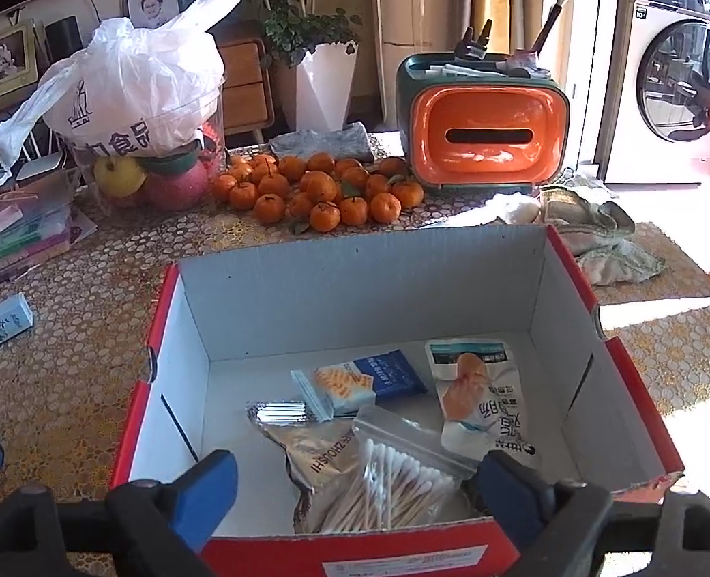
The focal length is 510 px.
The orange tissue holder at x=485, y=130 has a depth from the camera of 540 millimetres.
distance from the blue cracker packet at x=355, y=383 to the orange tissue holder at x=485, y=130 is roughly 342 millimetres
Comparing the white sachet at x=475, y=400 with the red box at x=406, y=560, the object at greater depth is the white sachet.
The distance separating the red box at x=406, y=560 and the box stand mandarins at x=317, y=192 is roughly 412 millimetres.
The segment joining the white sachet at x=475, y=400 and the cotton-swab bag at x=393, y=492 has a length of 95 millimetres.
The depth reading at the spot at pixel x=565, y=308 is 330 millimetres.
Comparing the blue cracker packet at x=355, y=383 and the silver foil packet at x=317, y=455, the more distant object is the blue cracker packet.
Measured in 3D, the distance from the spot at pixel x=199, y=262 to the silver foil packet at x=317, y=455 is 159 millimetres.
